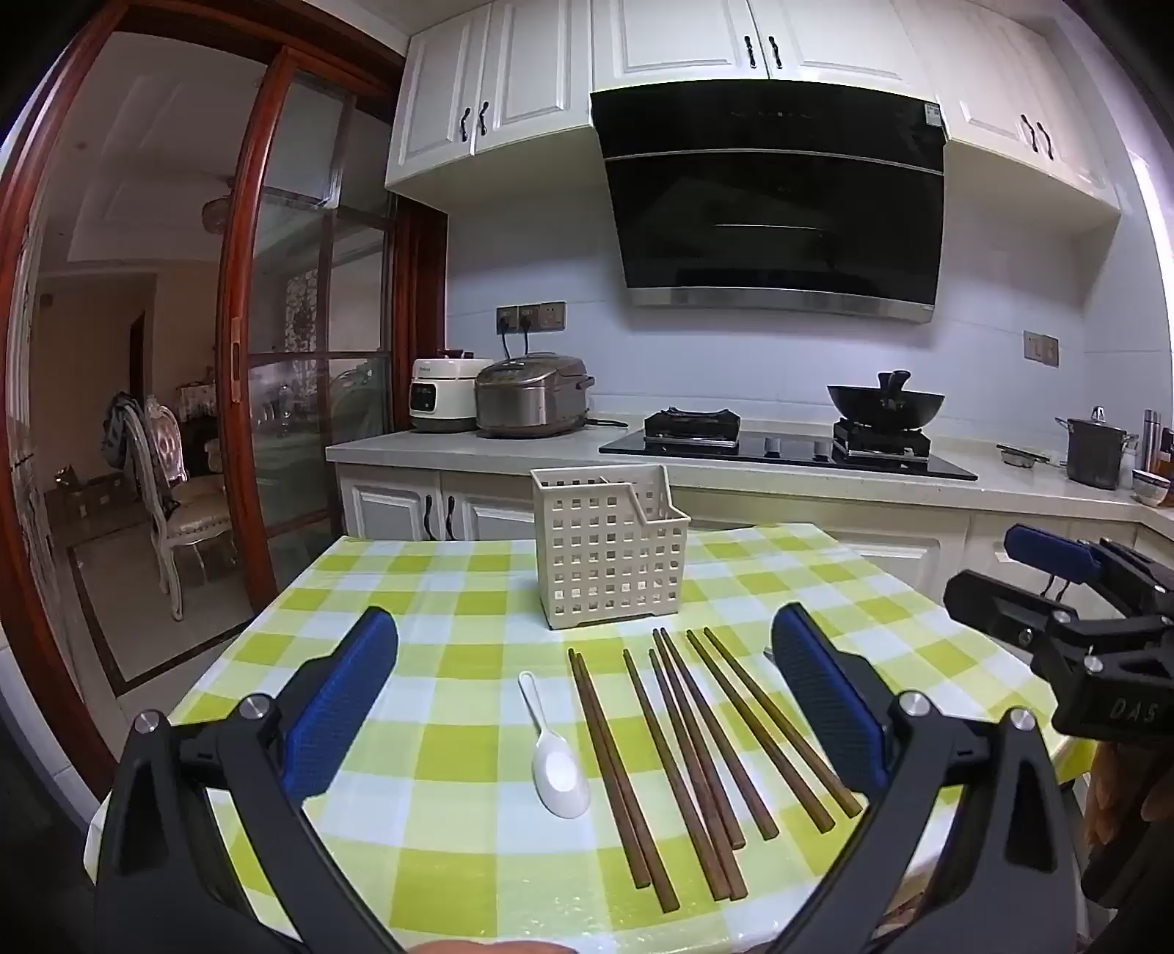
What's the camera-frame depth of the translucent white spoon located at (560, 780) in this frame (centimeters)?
Approx. 23.4 centimeters.
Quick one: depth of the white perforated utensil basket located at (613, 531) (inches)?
Approx. 16.7 inches.
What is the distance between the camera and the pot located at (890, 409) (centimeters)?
Approx. 78.9 centimeters.
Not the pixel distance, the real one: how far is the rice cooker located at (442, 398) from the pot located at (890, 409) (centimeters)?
Approx. 115.7 centimeters.
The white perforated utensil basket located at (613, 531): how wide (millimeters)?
Approx. 146 millimeters.
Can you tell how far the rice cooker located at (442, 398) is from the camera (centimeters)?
Approx. 125.3 centimeters.
